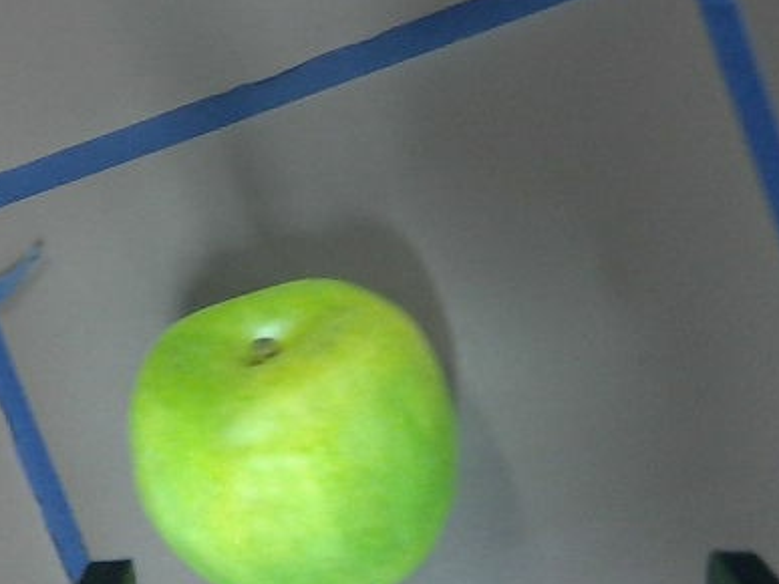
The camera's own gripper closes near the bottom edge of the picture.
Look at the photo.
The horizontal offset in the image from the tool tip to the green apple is 2.4 cm left.
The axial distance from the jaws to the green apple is 5.6 cm.
